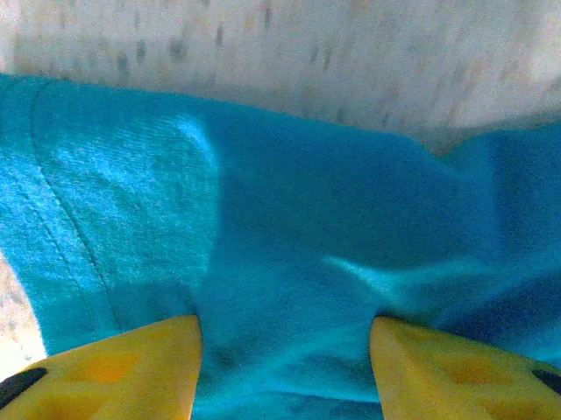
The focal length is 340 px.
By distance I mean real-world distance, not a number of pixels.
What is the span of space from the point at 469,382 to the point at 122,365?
72mm

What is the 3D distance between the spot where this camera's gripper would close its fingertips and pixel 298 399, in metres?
0.023

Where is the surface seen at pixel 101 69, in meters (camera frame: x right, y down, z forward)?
(-0.038, -0.030, 0.071)

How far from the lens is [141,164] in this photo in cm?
7.1

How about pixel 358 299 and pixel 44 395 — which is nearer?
pixel 44 395

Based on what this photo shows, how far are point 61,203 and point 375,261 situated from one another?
2.80 inches

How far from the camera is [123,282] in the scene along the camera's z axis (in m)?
0.083

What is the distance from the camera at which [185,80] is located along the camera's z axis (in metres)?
0.070

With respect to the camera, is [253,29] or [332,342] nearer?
[253,29]

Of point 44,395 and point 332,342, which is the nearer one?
point 44,395

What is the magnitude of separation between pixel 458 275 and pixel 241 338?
0.054 meters

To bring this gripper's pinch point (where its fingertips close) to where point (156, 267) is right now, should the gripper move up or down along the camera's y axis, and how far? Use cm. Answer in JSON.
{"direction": "up", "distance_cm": 2.0}

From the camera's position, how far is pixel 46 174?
0.239 feet

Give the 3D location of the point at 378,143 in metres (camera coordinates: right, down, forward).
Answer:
(0.020, -0.013, 0.068)

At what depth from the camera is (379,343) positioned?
0.278 feet

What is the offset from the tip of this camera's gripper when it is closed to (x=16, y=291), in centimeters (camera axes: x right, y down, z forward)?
(-8.1, -0.9, 0.9)

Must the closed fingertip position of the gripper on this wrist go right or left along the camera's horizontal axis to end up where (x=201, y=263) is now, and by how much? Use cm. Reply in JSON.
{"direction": "left", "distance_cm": 2.0}

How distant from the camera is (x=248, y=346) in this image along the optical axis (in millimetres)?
87

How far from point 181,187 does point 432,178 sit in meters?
0.052

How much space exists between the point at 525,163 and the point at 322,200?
0.132 feet

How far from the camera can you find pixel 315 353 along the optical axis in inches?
3.47

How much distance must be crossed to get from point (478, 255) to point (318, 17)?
5.7 cm

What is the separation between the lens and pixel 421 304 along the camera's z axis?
7.9cm

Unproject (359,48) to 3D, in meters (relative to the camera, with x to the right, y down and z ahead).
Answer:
(0.015, -0.030, 0.064)

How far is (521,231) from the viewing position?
0.068m
